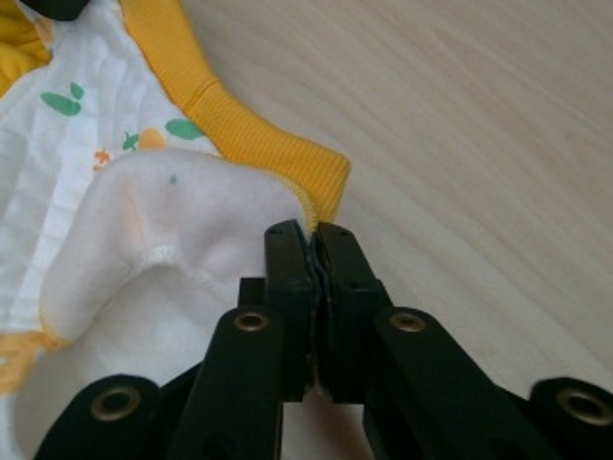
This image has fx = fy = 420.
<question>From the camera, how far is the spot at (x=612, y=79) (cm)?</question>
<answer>Roughly 18 centimeters.</answer>
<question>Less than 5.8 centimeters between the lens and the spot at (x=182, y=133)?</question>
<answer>No</answer>
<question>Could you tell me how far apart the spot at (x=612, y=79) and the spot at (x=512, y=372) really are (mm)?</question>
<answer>I get 130 millimeters.</answer>
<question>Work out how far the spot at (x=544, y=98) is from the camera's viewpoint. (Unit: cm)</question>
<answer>The camera is 18 centimeters from the spot at (x=544, y=98).</answer>
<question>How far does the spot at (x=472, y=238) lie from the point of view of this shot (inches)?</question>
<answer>Around 6 inches.</answer>
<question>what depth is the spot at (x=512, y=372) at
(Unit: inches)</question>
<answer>Maybe 5 inches.</answer>
